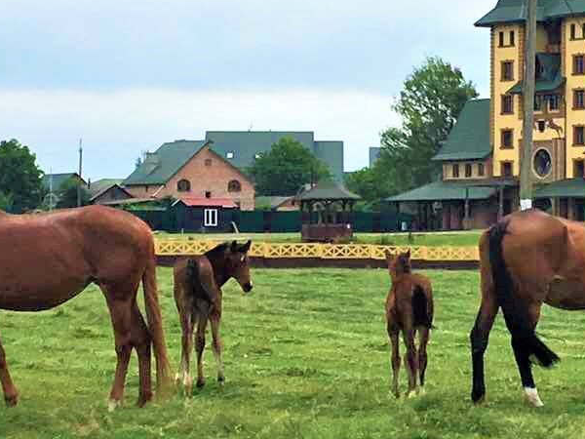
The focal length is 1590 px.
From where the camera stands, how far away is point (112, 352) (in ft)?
69.6

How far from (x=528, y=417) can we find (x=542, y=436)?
107cm

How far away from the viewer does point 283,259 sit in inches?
1826

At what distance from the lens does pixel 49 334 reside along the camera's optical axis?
2407 centimetres

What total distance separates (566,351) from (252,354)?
4.32 meters

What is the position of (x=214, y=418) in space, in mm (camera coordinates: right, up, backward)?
(-687, -1769, -14312)

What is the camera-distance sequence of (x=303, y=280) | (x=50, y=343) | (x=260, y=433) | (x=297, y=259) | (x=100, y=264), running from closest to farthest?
(x=260, y=433) → (x=100, y=264) → (x=50, y=343) → (x=303, y=280) → (x=297, y=259)

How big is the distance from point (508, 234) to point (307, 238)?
5353cm

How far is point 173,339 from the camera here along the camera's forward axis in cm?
2275

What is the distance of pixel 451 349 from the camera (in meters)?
21.3

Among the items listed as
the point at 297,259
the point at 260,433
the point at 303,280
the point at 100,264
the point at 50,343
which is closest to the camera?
the point at 260,433

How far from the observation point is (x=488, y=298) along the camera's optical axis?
1539cm

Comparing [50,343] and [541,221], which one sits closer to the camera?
[541,221]

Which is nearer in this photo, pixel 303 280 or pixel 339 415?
pixel 339 415

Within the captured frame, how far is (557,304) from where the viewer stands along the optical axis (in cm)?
1576

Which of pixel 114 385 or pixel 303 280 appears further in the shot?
pixel 303 280

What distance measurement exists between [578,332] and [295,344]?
548 centimetres

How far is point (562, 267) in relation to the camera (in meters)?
15.4

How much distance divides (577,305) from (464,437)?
307 centimetres

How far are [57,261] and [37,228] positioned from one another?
16.5 inches

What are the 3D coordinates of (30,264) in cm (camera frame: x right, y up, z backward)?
(-256, -44, -1586)

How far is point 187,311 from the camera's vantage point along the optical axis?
17.0 m

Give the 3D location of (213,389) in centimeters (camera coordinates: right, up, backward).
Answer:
(-83, -178, -1681)
